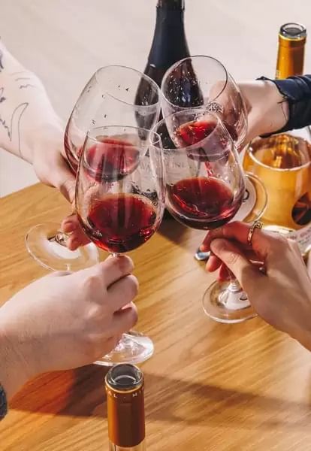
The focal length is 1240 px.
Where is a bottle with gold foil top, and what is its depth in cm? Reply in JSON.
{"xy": [291, 50], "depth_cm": 127.0}
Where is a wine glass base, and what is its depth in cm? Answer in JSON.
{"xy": [57, 250], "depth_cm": 129.2}
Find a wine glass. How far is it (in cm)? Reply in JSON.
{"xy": [121, 204], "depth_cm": 109.2}
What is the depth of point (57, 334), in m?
1.083
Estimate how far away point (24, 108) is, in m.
1.376
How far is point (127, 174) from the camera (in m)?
1.079
